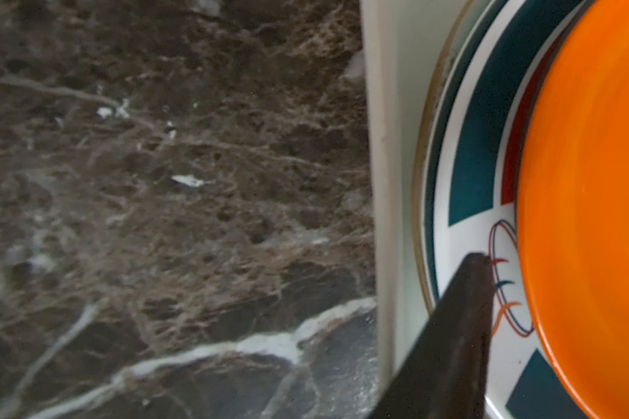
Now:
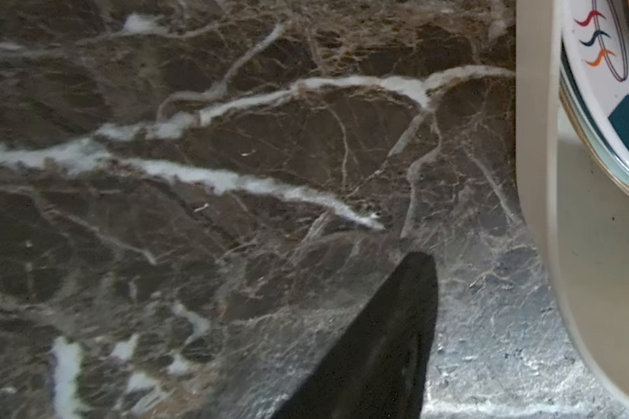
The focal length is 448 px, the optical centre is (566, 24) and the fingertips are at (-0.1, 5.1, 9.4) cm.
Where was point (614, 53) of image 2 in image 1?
[520, 304]
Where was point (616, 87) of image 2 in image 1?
[520, 347]
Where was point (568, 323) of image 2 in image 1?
out of view
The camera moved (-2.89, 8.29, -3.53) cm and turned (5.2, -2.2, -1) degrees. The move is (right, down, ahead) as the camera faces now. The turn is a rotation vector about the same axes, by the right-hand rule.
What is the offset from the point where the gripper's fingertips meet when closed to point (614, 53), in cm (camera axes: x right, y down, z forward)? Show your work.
Same point in image 1: (520, 304)
Lens distortion: small
With the camera's turn undone = (520, 304) rotated by (-5.2, 2.2, 1) degrees = (529, 362)
Disparity in y = 362 − 53 = 309 px
Pixels from centre = 362 − 24 = 338 px
Depth = (focal length × move down − pixels from centre × move ahead) ÷ disparity = (448 × 8.29 − 338 × (-3.53)) ÷ 309 = (3713.92 − (-1193.14)) ÷ 309 = 4907.06 ÷ 309 = 15.9 cm
Right of the camera = (x − centre x) × depth ÷ focal length = (614 − 566) × 15.9 ÷ 448 = 1.7 cm
Down from the camera = (y − centre y) × depth ÷ focal length = (53 − 24) × 15.9 ÷ 448 = 1.0 cm
Offset = (right, down, depth) − fingertips = (1.7, 1.0, 15.9) − (-0.1, 5.1, 9.4) = (1.8, -4.1, 6.5) cm
Between the fingers? no
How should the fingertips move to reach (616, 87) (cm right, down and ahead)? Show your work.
Same point in image 1: (520, 347)
Lens distortion: small
With the camera's turn undone = (520, 347) rotated by (-5.2, 2.2, 1) degrees = (528, 411)
Disparity in y = 411 − 87 = 324 px
Pixels from centre = 411 − 24 = 387 px
Depth = (focal length × move down − pixels from centre × move ahead) ÷ disparity = (448 × 8.29 − 387 × (-3.53)) ÷ 324 = (3713.92 − (-1366.11)) ÷ 324 = 5080.03 ÷ 324 = 15.7 cm
Right of the camera = (x − centre x) × depth ÷ focal length = (616 − 566) × 15.7 ÷ 448 = 1.8 cm
Down from the camera = (y − centre y) × depth ÷ focal length = (87 − 24) × 15.7 ÷ 448 = 2.2 cm
Offset = (right, down, depth) − fingertips = (1.8, 2.2, 15.7) − (-0.1, 5.1, 9.4) = (1.9, -2.9, 6.3) cm
Between the fingers? no
